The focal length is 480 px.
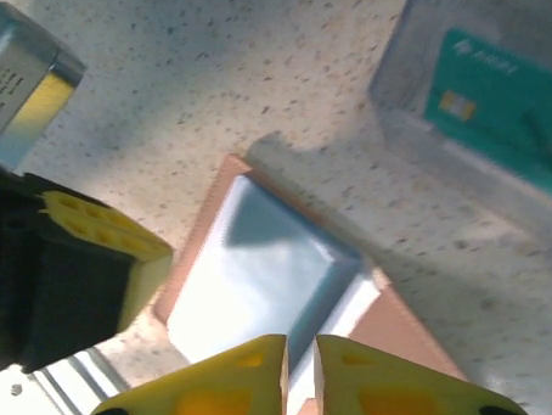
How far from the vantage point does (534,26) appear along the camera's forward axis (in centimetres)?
15.9

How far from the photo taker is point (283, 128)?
216 mm

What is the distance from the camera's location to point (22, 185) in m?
0.185

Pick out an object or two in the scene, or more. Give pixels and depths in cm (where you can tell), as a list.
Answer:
- holder [268, 275]: 21.1 cm
- teal credit card [547, 141]

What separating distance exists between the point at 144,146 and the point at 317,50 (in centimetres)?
11.5

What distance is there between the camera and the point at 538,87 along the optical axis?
0.415 feet

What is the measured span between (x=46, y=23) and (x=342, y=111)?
0.695 ft

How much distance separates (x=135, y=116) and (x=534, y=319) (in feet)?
0.710

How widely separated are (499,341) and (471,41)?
4.41 inches

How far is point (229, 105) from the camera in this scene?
0.757ft

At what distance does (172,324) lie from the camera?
0.252 m

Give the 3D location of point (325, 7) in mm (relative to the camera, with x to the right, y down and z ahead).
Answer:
(21, -86, 199)

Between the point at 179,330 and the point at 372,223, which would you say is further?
the point at 179,330

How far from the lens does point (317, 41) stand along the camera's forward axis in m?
0.203

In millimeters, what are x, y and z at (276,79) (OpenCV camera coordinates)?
(0, -59, 216)

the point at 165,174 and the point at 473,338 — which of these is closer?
the point at 473,338

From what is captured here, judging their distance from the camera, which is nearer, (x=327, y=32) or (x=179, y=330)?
(x=327, y=32)

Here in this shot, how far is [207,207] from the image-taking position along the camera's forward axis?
245 millimetres
